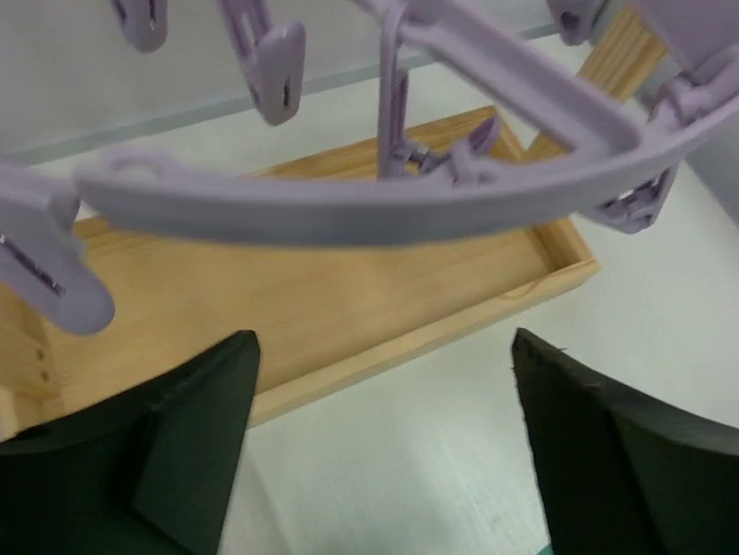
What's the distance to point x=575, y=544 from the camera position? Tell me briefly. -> Approximately 99 mm.
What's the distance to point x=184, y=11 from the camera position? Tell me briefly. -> Approximately 495 mm.
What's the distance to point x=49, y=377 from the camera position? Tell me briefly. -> Approximately 436 mm.
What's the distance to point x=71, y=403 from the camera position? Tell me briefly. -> Approximately 444 mm.
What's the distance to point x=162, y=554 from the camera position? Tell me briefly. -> Approximately 90 mm.
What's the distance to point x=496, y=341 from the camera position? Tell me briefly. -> Approximately 525 mm.
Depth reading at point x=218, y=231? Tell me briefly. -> Depth: 92 mm.
